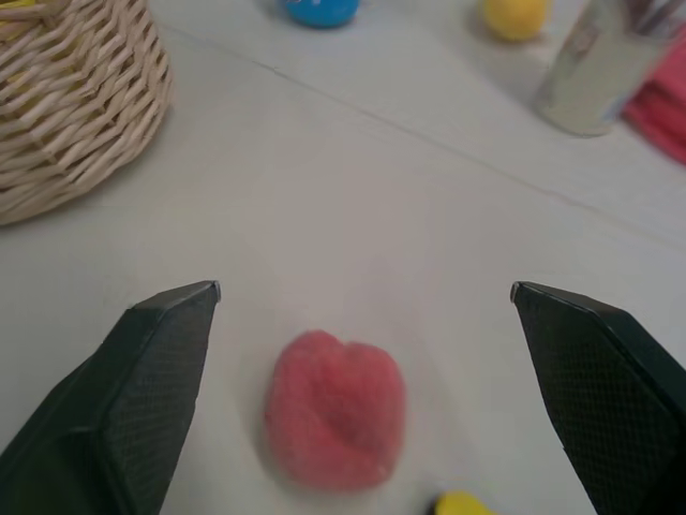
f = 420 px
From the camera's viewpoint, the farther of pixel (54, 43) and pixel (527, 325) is pixel (54, 43).
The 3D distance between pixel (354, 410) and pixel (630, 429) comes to 4.6 inches.
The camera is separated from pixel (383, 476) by 6.3 inches.
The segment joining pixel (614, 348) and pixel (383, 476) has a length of 4.7 inches.
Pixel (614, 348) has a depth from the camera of 2.6 inches.
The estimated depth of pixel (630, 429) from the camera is 2.4 inches.
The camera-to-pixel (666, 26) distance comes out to 10.9 inches.
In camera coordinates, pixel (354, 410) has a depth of 6.6 inches.
